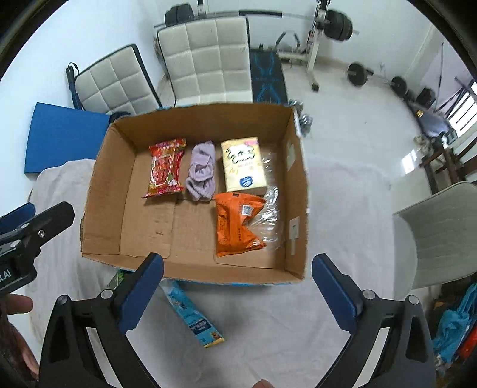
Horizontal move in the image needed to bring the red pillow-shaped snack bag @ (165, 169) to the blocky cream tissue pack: right.
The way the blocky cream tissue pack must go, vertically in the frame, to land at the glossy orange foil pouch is down.
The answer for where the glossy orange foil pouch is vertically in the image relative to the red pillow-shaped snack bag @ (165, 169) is down.
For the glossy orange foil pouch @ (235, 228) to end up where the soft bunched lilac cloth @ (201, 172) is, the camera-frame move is 6.1 cm to the left, 9.4 cm up and 3.7 cm forward.
